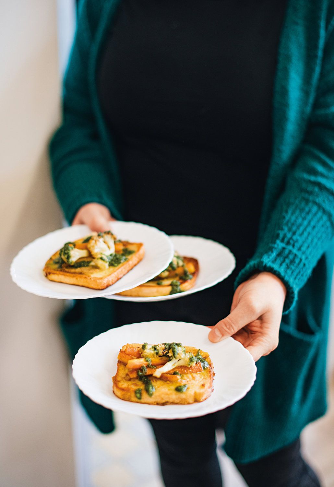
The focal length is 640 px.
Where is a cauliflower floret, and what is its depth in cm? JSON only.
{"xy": [175, 363], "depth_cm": 69.2}
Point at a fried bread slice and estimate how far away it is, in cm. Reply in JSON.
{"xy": [164, 384], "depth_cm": 67.6}
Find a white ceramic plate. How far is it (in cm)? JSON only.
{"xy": [188, 334], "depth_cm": 73.6}
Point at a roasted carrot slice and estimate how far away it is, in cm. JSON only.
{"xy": [143, 362], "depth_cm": 69.1}
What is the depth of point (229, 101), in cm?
88.9
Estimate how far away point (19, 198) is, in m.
0.943
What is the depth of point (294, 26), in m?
0.855
